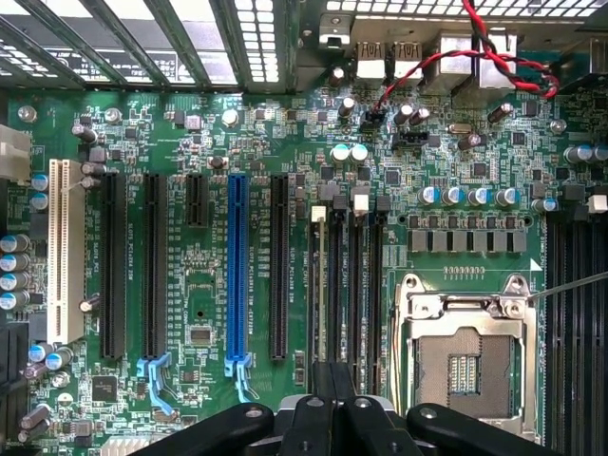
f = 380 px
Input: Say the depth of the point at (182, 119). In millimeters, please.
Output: 187 mm
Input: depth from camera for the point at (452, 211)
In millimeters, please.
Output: 193 mm
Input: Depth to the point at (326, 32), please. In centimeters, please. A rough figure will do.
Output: 16 cm
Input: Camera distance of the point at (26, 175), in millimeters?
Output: 182 mm
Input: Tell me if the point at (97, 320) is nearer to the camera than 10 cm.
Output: no
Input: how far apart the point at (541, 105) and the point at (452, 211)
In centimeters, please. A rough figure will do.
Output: 7 cm
